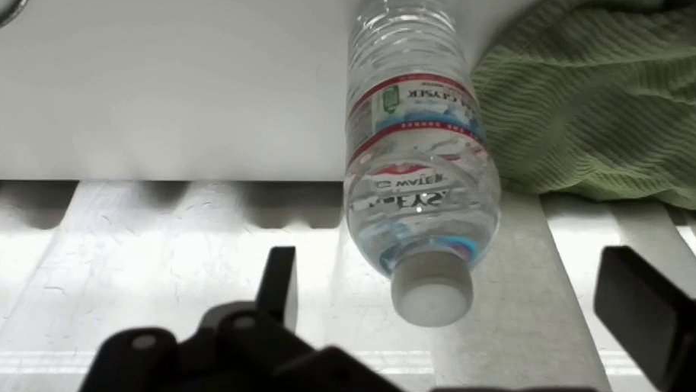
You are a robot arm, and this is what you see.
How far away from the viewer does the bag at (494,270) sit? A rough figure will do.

not in view

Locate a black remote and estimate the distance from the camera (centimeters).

not in view

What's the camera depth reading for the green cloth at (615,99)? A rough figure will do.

33 cm

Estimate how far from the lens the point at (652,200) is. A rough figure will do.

39 cm

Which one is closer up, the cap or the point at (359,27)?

the cap

